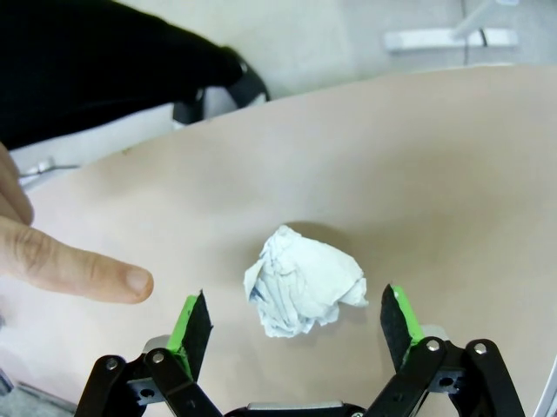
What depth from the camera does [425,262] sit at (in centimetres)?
15.2

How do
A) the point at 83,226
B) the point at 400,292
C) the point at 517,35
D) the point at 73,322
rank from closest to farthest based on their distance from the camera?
the point at 400,292 < the point at 83,226 < the point at 73,322 < the point at 517,35

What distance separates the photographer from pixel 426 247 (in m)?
0.150

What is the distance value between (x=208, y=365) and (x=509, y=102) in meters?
0.247

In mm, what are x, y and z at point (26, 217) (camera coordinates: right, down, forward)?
(-123, 0, 122)

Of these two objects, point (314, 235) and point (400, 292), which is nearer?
point (400, 292)

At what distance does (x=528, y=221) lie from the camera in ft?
0.430

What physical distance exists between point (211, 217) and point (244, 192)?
0.080ft

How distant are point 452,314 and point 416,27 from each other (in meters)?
1.010

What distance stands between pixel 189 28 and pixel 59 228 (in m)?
1.062

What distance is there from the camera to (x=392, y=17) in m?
0.838

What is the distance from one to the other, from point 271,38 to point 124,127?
657 millimetres

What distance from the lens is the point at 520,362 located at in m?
0.151

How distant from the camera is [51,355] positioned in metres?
0.281

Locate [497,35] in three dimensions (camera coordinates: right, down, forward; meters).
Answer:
(0.738, -0.609, 0.753)

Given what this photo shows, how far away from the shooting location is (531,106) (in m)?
0.116

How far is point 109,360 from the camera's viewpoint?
0.088 meters

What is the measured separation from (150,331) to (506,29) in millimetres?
1247

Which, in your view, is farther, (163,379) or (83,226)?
(83,226)

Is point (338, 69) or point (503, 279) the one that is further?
point (338, 69)

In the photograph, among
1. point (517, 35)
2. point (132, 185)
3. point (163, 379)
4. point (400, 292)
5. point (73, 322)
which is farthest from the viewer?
point (517, 35)

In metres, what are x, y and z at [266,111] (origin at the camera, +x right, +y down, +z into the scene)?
(-0.005, -0.052, 0.151)

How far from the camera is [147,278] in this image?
0.117 m
